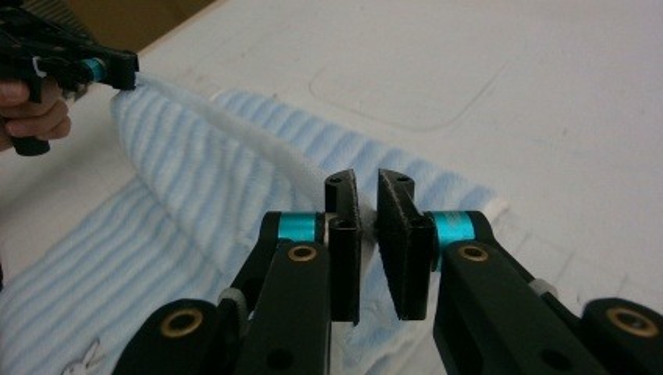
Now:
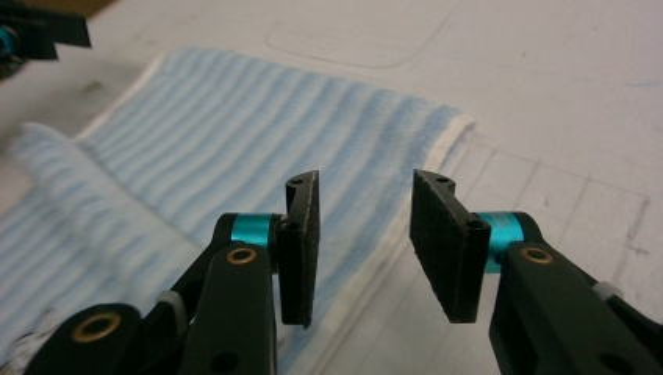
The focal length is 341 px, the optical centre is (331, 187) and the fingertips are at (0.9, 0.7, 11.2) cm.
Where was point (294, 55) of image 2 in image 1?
[336, 107]
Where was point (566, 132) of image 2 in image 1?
[604, 223]
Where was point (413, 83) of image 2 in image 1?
[450, 150]
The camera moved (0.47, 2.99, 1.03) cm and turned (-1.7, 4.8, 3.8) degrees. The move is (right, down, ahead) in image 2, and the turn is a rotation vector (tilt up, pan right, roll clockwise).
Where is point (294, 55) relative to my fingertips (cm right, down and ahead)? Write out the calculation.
Match in image 1: (336, 107)
Lens distortion: small
Corrected for the turn = (336, 107) rotated by (1.7, -4.8, -3.8) degrees = (302, 97)
Shift in y = 97 - 55 = 42 px
Pixels from centre = 97 - 187 = -90 px
Depth = (focal length * move down - pixels from centre * move ahead) / shift = (341 * 2.99 - (-90) * 1.03) / 42 = (1019.59 - (-92.7)) / 42 = 1112.29 / 42 = 26.5 cm
Right of the camera = (x - centre x) * depth / focal length = (294 - 331) * 26.5 / 341 = -2.9 cm
Down from the camera = (y - centre y) * depth / focal length = (55 - 187) * 26.5 / 341 = -10.3 cm
Offset = (right, down, depth) - fingertips = (-2.9, -10.3, 26.5) - (0.9, 0.7, 11.2) = (-3.8, -11.0, 15.3) cm
Between the fingers? no
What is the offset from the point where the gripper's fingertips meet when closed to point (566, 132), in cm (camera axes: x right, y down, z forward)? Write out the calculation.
Match in image 1: (604, 223)
Lens distortion: small
Corrected for the turn = (604, 223) rotated by (1.7, -4.8, -3.8) degrees = (561, 195)
Shift in y = 195 - 132 = 63 px
Pixels from centre = 195 - 187 = 8 px
Depth = (focal length * move down - pixels from centre * move ahead) / shift = (341 * 2.99 - 8 * 1.03) / 63 = (1019.59 - 8.24) / 63 = 1011.35 / 63 = 16.1 cm
Right of the camera: about 11.3 cm
Down from the camera: about -2.6 cm
Offset = (right, down, depth) - fingertips = (11.3, -2.6, 16.1) - (0.9, 0.7, 11.2) = (10.4, -3.3, 4.9) cm
Between the fingers? no
